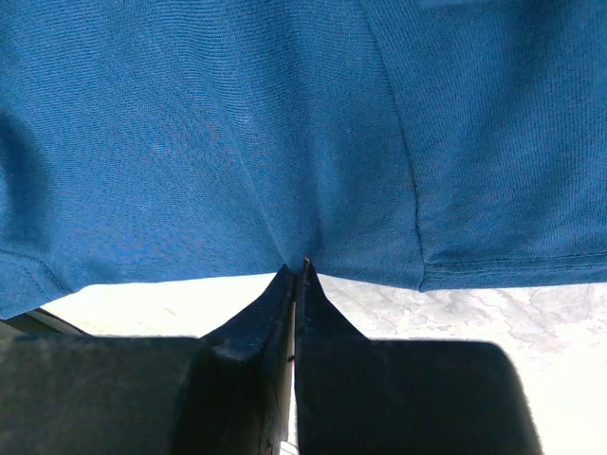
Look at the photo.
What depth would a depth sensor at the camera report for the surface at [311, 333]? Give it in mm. 80 mm
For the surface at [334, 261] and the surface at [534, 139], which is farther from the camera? the surface at [334, 261]
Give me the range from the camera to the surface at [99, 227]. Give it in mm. 147 mm
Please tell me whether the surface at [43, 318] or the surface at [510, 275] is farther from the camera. the surface at [43, 318]
